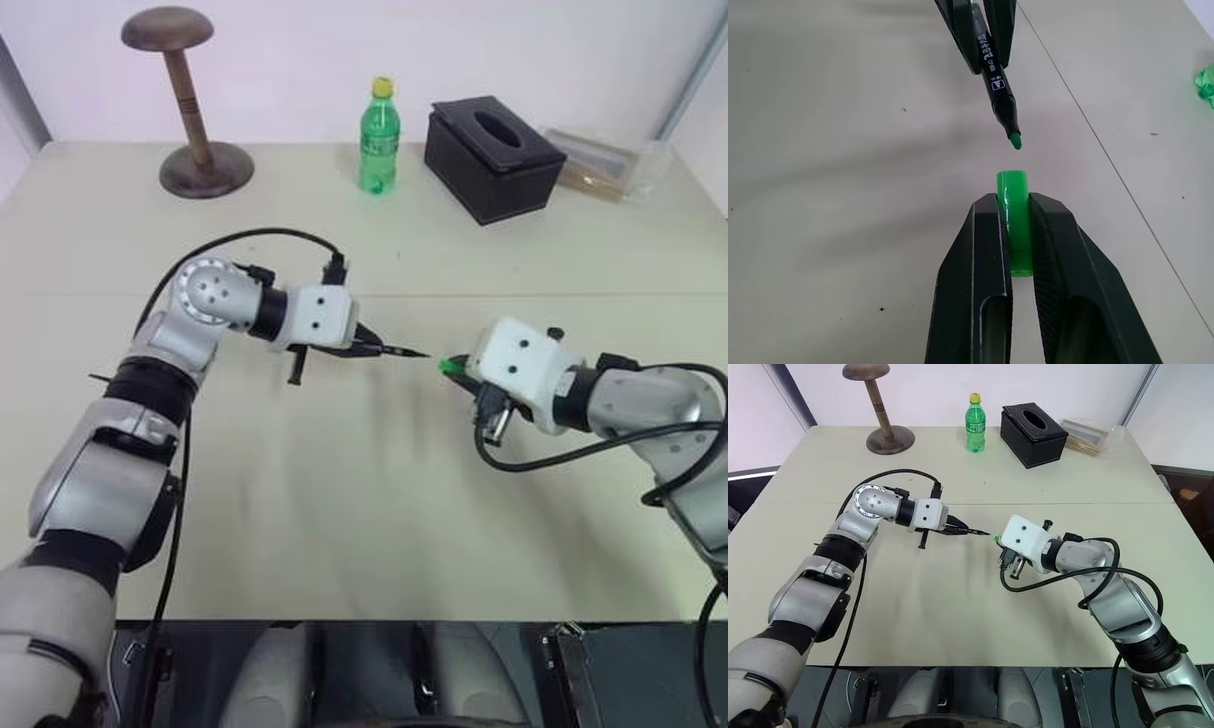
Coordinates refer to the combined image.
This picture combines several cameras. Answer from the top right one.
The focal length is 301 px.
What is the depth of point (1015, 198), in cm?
9.4
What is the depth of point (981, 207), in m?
0.083
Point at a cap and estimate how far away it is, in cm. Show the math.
Location: (1013, 205)
Edge pixels: (1011, 171), (1017, 276)
Span in pixels = √((1017 - 1011)² + (276 - 171)²) = 105 px
Real span ≈ 3.3 cm
Depth = focal length × real span / span in pixels = 301 × 3.3 / 105 = 9.5 cm
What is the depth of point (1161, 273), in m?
0.235
